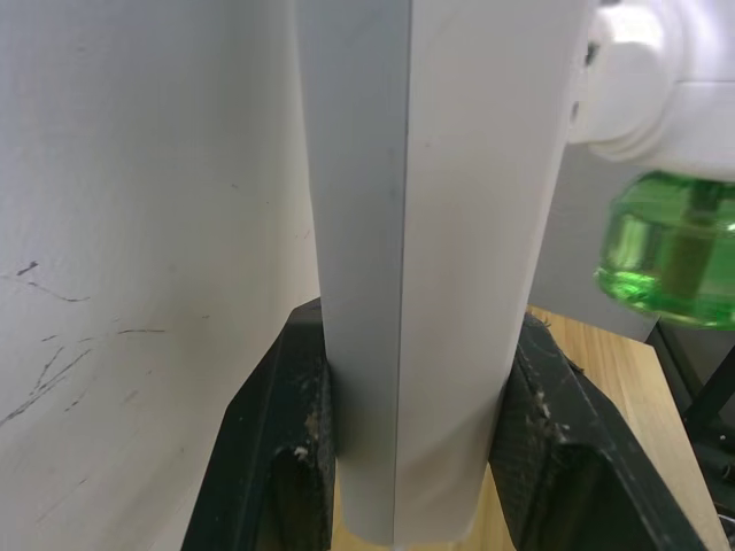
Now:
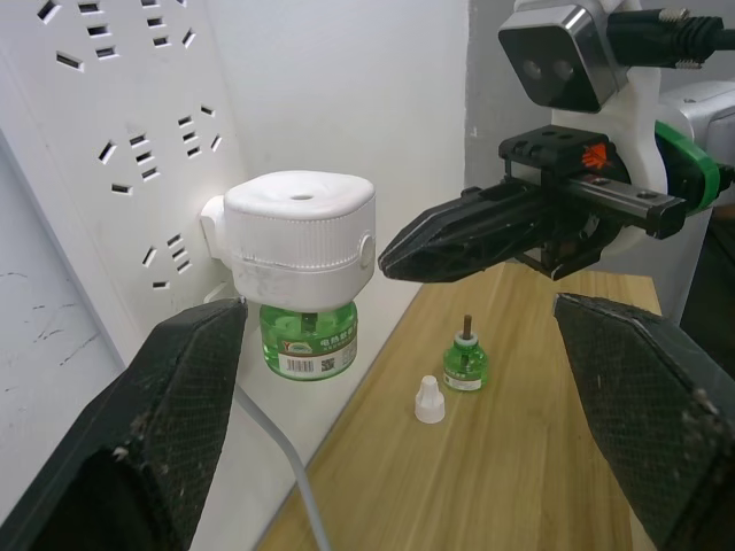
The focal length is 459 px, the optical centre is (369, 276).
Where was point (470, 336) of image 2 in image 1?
hidden
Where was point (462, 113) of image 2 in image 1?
hidden
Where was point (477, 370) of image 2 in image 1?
hidden
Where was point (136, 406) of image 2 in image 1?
on the gripper
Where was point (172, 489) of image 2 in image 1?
on the gripper
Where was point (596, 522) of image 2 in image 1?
out of view
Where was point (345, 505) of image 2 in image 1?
out of view
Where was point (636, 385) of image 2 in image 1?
on the gripper
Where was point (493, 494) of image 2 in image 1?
out of view
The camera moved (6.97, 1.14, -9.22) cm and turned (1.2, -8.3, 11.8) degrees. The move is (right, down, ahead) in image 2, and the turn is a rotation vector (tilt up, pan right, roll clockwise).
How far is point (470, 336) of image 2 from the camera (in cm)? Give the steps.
Same point in image 1: hidden, so can't triangulate
Estimated depth ≈ 41.7 cm
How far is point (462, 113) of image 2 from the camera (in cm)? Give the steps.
Same point in image 1: hidden, so can't triangulate
Estimated depth ≈ 67.5 cm
